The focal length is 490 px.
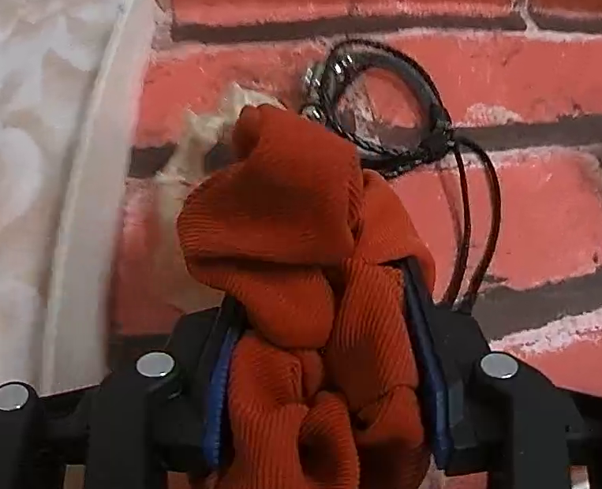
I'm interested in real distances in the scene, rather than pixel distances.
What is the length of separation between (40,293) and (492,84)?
0.210 meters

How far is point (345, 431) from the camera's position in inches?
3.24

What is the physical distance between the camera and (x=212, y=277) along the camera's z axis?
0.096 metres

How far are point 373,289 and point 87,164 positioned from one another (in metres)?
0.102

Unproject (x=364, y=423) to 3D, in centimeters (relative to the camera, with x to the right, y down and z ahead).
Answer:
(1.1, 3.3, 8.4)

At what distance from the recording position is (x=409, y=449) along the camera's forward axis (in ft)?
0.258

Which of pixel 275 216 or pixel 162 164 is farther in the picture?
pixel 162 164

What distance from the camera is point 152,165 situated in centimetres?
18.2

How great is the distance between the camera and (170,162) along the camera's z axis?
6.57 inches

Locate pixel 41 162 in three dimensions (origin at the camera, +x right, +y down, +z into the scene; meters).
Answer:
(-0.112, -0.031, 0.187)

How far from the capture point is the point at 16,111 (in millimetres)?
203

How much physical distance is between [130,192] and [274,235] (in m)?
0.104

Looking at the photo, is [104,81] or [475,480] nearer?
[475,480]

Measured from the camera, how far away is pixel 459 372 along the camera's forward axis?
80 millimetres

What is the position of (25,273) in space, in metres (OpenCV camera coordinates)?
(-0.102, 0.015, 0.162)

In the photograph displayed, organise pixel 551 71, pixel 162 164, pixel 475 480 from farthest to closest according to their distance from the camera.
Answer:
pixel 551 71 → pixel 162 164 → pixel 475 480

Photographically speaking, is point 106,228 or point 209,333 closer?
point 209,333

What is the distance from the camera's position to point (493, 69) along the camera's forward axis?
8.28 inches

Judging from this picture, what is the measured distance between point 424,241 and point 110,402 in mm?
122

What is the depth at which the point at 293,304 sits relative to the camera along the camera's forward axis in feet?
0.310

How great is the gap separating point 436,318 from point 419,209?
86mm

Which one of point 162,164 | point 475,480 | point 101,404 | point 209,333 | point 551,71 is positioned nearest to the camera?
point 101,404

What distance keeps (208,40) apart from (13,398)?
19.6 cm
